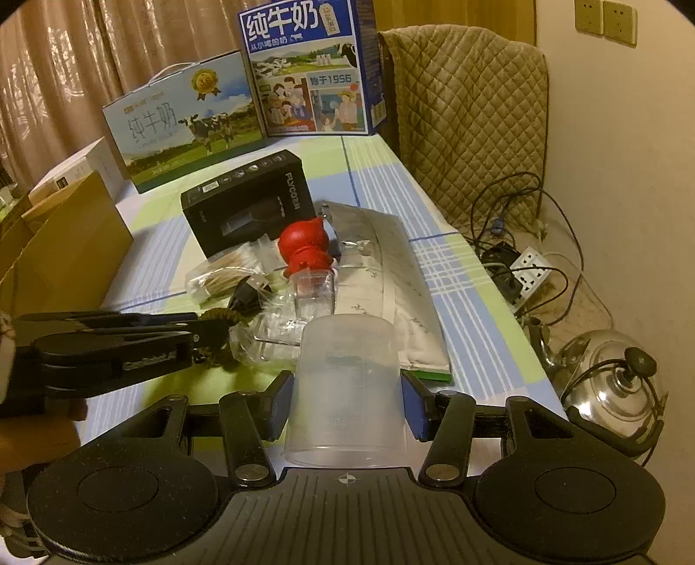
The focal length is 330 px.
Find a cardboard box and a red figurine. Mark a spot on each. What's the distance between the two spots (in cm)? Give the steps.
Cardboard box: at (194, 118), depth ≈ 45.8 cm
Red figurine: at (302, 244), depth ≈ 27.7 cm
Gap across the image ≈ 35.6 cm
Depth gap = 45.8 - 27.7 = 18.1 cm
Straight-line distance = √(gap across the image² + depth gap²) = √(35.6² + 18.1²) = 39.9 cm
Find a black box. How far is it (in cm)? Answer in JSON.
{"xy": [256, 199], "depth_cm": 30.2}
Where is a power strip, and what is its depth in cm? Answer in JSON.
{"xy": [532, 279], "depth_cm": 57.9}
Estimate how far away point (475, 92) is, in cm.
55.0
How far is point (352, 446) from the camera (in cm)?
10.3
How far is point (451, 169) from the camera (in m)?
0.662
